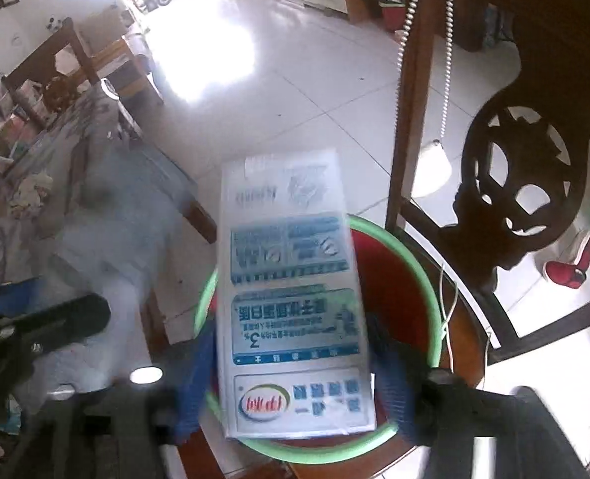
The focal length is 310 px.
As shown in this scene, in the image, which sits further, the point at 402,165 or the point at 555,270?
the point at 555,270

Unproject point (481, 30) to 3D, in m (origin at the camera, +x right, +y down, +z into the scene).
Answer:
(1.203, -1.354, 1.359)

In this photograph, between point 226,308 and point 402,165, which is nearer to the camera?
point 226,308

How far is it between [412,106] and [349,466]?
550 millimetres

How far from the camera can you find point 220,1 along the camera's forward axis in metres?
3.08

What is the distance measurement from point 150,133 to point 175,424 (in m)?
2.02

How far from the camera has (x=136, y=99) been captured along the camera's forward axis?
6.442 feet

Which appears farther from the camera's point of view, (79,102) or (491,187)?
(79,102)

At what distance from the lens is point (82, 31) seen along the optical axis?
2101 millimetres

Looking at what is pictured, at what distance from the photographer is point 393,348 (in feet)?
0.29

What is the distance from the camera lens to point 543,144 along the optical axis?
0.725 ft

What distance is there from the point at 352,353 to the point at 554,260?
1.18m

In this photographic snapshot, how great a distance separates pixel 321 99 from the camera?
1.47 meters

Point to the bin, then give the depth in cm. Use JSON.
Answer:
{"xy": [398, 296], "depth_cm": 33.0}

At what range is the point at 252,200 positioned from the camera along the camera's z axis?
0.11 m

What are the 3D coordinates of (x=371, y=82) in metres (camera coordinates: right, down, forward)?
(0.416, -0.850, 1.467)

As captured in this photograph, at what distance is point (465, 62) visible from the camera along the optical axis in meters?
1.43

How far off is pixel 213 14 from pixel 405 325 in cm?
383.1
